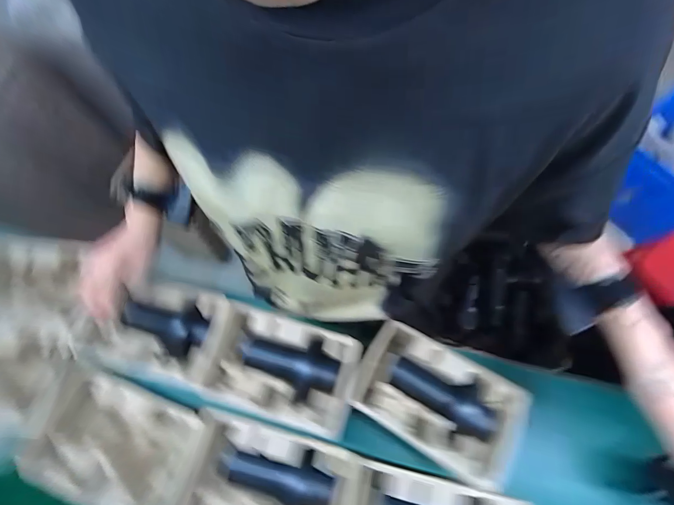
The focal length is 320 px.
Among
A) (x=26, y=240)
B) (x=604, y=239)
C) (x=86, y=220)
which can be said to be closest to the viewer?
(x=604, y=239)

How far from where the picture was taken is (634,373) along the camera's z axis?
35.3 centimetres

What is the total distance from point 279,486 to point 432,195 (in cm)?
46.8

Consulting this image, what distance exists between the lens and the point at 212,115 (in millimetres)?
218

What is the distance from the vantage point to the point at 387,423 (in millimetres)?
464

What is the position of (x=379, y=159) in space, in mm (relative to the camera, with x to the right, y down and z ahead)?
(27, -60, 205)

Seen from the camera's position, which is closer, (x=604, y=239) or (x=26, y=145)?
(x=604, y=239)

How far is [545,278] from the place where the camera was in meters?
0.887

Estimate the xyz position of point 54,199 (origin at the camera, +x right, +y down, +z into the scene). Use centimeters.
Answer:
(-79.7, -15.1, 89.8)

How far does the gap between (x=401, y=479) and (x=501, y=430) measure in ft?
0.519

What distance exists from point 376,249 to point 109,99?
1245 millimetres

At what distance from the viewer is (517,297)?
3.015 feet

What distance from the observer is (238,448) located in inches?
17.54

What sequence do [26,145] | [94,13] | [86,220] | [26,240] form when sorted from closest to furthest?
[94,13] → [26,240] → [26,145] → [86,220]

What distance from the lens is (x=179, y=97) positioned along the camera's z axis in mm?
220

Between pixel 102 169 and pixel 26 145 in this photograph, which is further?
pixel 102 169

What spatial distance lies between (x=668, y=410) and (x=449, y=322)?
63.5cm

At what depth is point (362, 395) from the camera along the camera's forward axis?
1.563 ft

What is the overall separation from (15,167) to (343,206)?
1018mm

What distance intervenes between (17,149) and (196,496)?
955 mm

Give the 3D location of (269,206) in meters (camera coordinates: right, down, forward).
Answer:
(-0.054, -0.037, 0.254)

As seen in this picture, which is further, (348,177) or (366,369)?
(366,369)

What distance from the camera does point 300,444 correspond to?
44.9cm
